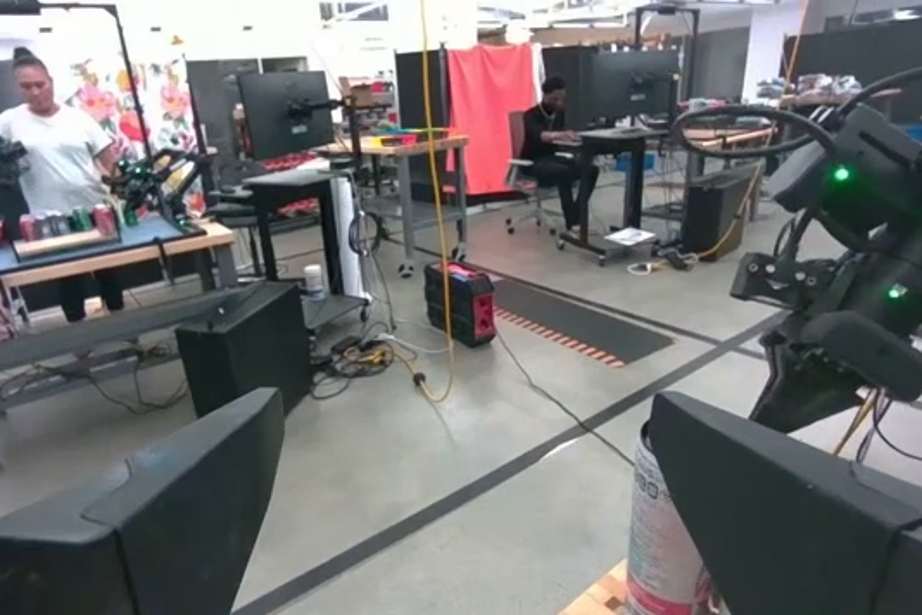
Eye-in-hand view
How far would my fingertips travel in a straight line to get to the white can at (667, 576)? No need to be exact.
=> roughly 0.32 metres
